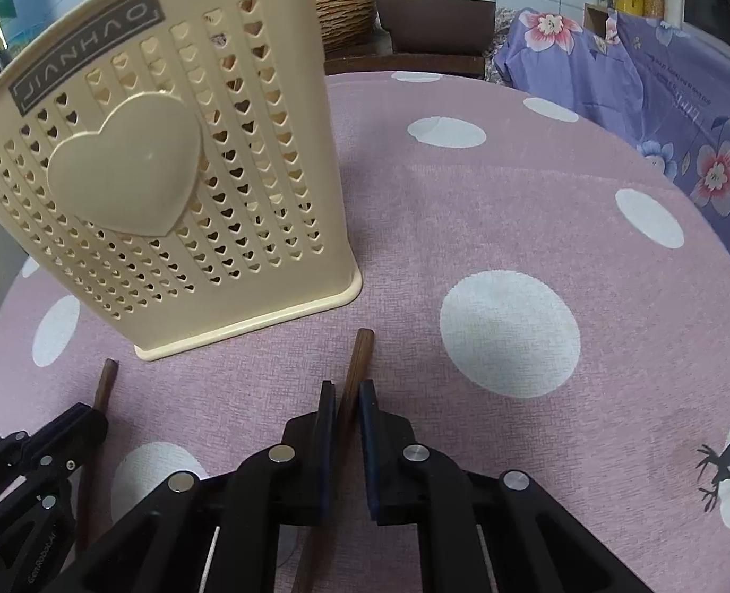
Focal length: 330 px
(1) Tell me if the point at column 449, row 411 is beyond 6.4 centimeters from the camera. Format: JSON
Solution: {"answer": true}
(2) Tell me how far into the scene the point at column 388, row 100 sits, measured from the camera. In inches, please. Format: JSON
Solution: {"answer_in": 12.6}
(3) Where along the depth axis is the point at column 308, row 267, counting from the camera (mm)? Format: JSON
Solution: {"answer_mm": 135}
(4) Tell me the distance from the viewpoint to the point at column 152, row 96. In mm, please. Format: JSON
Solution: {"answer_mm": 61}
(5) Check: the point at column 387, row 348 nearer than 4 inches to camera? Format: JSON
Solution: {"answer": false}
